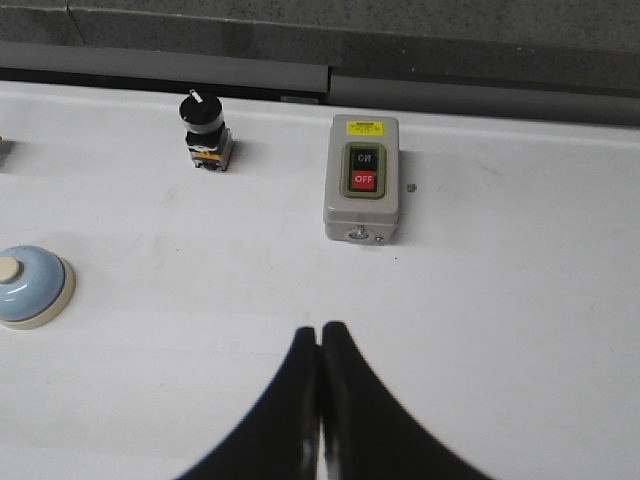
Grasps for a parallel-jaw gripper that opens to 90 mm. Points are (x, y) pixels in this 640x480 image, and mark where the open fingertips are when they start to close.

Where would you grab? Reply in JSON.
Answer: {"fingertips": [[314, 179], [406, 185]]}

